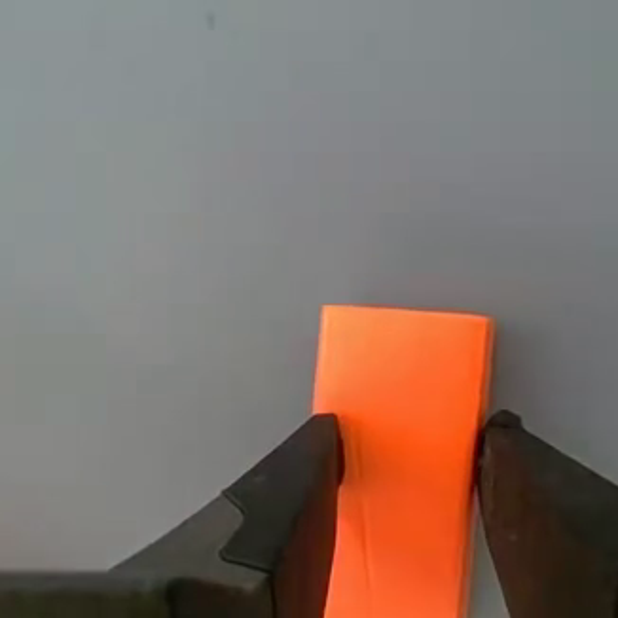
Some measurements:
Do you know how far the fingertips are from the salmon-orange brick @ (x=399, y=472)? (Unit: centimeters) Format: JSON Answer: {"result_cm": 0.6}
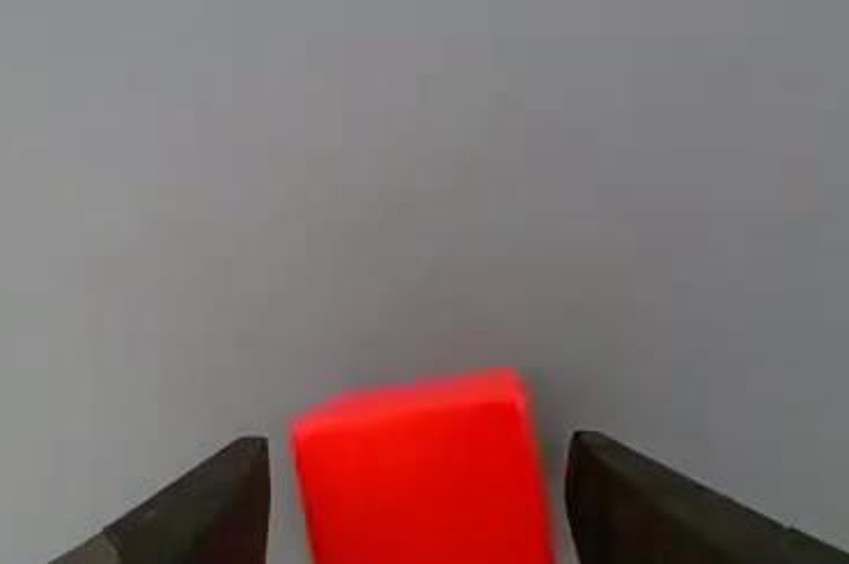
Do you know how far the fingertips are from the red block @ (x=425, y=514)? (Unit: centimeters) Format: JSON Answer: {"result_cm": 2.1}
